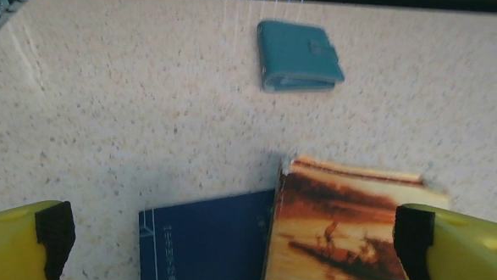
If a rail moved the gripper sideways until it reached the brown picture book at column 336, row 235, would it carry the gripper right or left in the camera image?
right

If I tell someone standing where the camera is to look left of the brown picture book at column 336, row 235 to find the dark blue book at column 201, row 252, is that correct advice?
yes

